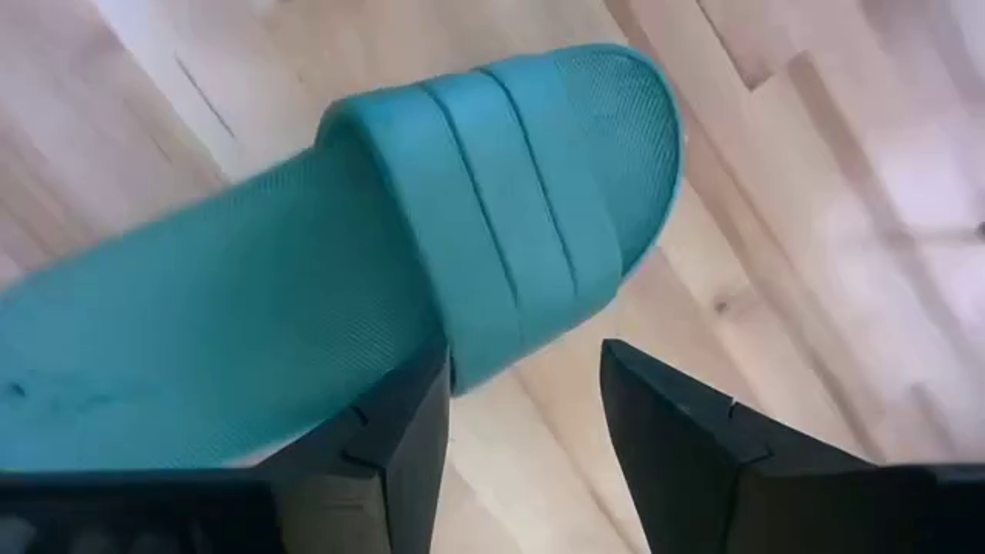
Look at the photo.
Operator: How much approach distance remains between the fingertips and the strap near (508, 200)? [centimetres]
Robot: 6.1 centimetres
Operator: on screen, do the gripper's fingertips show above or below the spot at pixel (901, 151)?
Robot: below
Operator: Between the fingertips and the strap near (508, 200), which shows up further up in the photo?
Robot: the strap near (508, 200)
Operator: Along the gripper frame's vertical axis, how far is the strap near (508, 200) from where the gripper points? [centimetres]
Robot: 2.2 centimetres up
